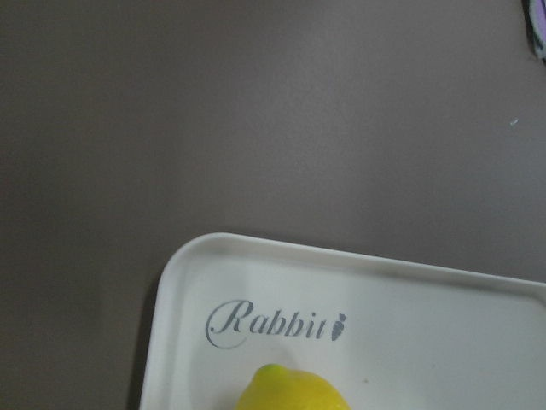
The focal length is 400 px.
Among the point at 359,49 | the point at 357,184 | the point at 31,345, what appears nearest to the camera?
the point at 31,345

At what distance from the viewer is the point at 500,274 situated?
0.268 meters

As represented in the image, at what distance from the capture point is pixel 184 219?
0.212 m

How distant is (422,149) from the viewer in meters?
0.273

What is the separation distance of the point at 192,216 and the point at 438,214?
0.162 m

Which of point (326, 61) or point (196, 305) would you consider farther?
point (326, 61)

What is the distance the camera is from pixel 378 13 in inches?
11.26

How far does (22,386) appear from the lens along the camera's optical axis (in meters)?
0.175

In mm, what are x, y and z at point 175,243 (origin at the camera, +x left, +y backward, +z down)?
(51, -208, 19)

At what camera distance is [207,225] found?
0.215 metres

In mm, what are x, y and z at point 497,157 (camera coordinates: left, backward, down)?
(-166, -292, -37)

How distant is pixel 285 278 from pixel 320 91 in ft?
0.400

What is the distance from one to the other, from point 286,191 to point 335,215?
34 millimetres

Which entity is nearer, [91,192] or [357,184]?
[91,192]

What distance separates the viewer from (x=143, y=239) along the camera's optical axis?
20.4 cm

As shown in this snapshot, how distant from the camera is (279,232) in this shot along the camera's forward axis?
225mm

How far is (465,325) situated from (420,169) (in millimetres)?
104

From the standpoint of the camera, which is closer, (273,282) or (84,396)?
(84,396)

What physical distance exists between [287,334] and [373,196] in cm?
10.1

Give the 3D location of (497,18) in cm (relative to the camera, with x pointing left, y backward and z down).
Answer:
(-18.4, -32.4, -15.5)

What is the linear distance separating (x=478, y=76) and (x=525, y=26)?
0.267 feet

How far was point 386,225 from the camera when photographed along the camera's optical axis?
250 millimetres

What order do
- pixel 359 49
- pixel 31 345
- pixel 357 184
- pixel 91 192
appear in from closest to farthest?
pixel 31 345 < pixel 91 192 < pixel 357 184 < pixel 359 49
